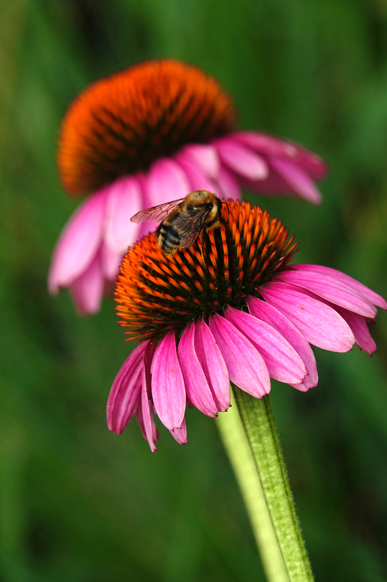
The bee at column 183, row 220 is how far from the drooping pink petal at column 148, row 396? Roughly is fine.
32 millimeters.
